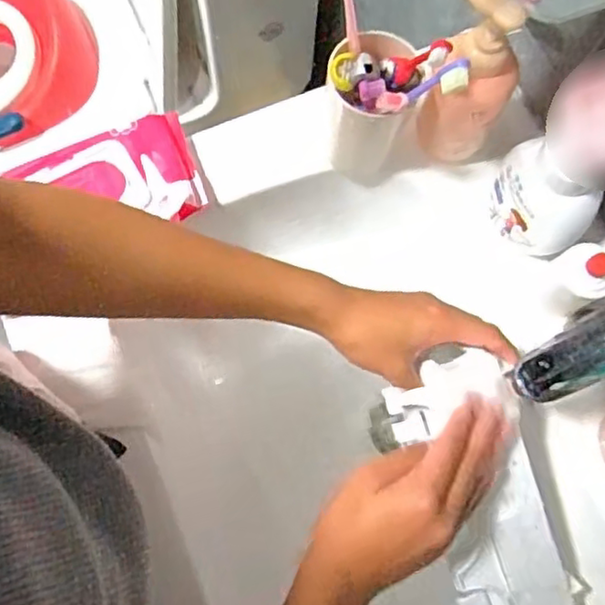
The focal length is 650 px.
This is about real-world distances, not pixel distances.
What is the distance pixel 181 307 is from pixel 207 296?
17 millimetres

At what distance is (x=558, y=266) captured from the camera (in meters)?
0.473

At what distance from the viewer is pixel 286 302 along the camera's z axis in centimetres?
41.6

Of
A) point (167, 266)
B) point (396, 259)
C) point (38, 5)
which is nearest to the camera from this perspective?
point (167, 266)

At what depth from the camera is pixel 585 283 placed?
0.462 meters

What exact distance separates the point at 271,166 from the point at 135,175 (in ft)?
0.390

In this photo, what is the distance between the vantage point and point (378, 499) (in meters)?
0.398

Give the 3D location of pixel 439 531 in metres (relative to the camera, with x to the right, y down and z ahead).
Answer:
(0.081, 0.136, 0.400)

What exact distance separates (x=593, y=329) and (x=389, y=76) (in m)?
0.221

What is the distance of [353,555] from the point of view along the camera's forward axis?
394 mm

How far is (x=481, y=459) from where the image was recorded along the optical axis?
0.432m

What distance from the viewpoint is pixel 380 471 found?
16.26 inches

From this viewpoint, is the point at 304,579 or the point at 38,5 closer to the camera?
the point at 304,579

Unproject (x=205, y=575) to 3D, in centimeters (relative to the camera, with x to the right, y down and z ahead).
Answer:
(-7.1, 19.8, 48.6)

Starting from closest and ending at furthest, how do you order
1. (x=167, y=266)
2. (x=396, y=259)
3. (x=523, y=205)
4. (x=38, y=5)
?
1. (x=167, y=266)
2. (x=523, y=205)
3. (x=396, y=259)
4. (x=38, y=5)

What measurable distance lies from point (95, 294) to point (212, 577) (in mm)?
251

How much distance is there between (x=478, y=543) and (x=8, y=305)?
357 mm

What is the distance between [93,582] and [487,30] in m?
0.401

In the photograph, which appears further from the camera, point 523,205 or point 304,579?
point 523,205

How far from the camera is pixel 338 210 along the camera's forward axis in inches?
23.94

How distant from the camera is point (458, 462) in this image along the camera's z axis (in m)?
0.415

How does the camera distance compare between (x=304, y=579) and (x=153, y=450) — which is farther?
(x=153, y=450)

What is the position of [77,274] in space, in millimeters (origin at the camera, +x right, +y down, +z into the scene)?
(-119, -15, 342)
